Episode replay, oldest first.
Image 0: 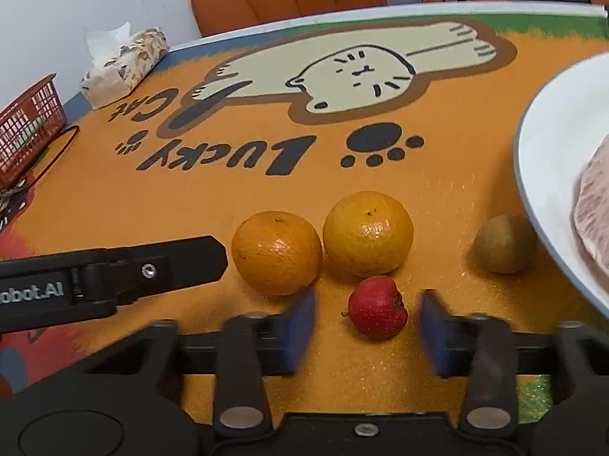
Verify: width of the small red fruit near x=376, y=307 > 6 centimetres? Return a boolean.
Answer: false
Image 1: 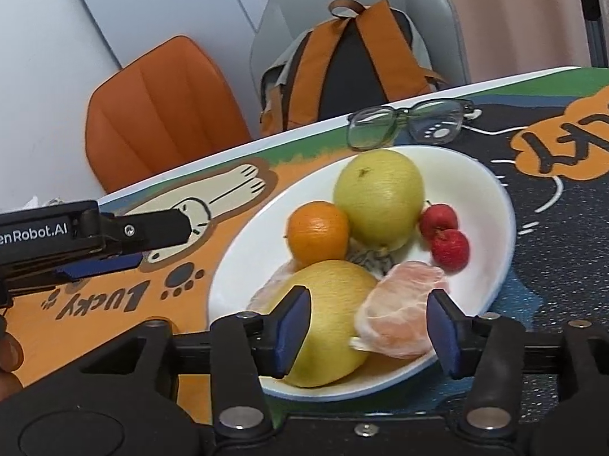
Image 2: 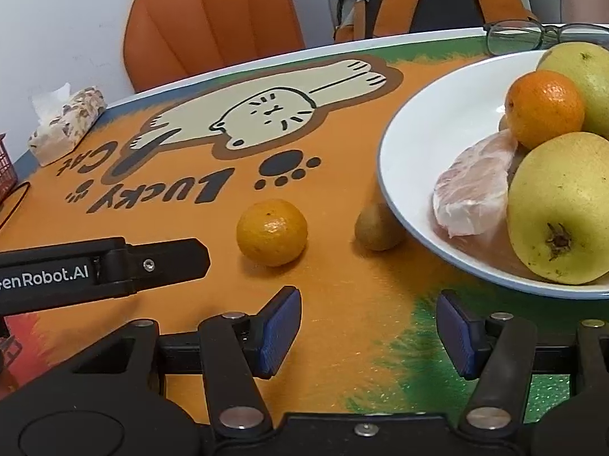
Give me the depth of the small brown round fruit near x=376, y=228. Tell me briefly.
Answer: Roughly 21.7 centimetres.
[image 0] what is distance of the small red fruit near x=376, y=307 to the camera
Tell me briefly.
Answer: It's about 16.2 centimetres away.
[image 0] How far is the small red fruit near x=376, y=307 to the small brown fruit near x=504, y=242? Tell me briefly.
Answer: I'd say 5.8 centimetres.
